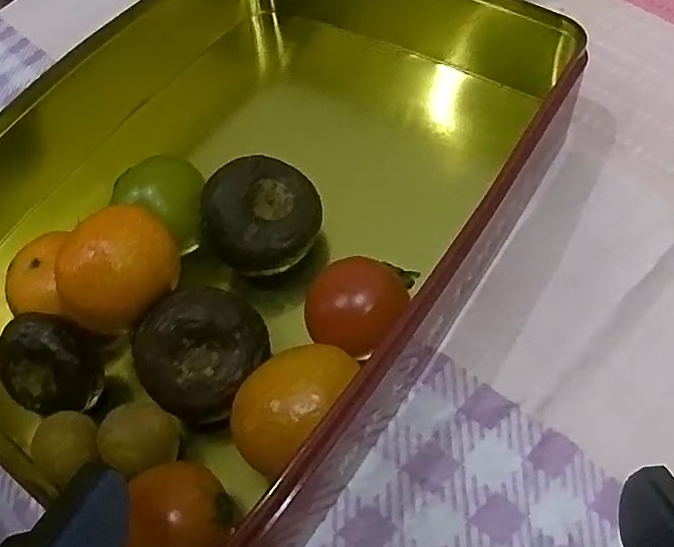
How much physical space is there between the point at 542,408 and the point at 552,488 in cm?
2.6

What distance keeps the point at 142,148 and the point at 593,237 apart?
0.191 metres

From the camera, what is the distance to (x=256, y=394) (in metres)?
0.163

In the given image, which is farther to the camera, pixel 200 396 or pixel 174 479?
pixel 200 396

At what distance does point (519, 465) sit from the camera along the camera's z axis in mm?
174

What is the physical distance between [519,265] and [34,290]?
169 millimetres

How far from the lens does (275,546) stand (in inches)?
5.50

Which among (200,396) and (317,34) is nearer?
(200,396)

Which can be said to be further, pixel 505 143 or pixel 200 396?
pixel 505 143

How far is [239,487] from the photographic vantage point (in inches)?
6.91

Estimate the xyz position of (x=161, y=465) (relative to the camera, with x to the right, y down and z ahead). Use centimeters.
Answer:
(-4.9, 5.2, 16.0)

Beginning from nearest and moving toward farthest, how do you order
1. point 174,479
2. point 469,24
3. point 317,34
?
point 174,479 < point 469,24 < point 317,34

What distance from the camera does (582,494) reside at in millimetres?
167

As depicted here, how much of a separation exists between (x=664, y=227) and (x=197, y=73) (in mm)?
220

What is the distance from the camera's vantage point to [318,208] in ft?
0.689

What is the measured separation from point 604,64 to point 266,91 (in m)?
0.166

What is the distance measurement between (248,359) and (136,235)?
4.9cm

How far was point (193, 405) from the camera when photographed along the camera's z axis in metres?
0.174

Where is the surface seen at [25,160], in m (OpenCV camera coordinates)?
(-0.128, -0.047, 0.228)

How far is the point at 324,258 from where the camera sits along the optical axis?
0.722 feet

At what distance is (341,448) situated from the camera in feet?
0.478

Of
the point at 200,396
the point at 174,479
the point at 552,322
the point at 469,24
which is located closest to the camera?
the point at 174,479

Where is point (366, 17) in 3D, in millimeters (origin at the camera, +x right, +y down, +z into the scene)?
(13, -122, 277)
